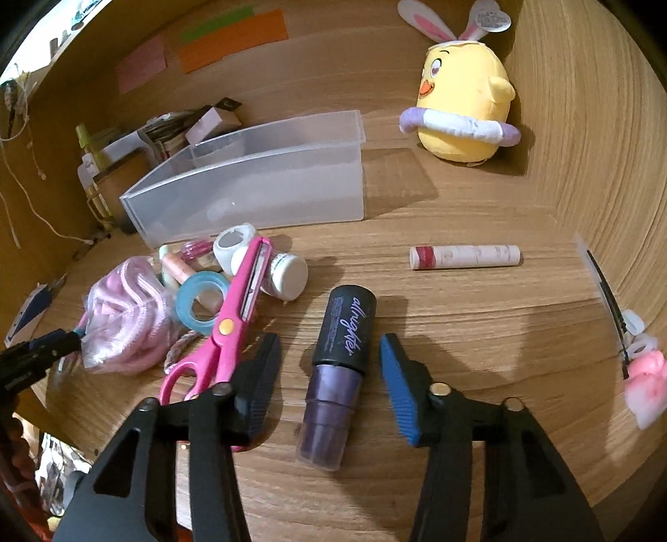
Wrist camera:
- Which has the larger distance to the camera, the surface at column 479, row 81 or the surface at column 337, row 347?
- the surface at column 479, row 81
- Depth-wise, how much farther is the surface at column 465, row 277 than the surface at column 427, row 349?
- 3.1 cm
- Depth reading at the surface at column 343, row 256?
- 19.1 cm
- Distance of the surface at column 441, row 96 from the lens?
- 22.0 cm
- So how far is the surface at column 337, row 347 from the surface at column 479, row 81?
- 30.3 cm
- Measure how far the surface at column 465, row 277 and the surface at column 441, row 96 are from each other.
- 21.9 cm
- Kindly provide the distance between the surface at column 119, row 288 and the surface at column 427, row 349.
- 23.2 cm
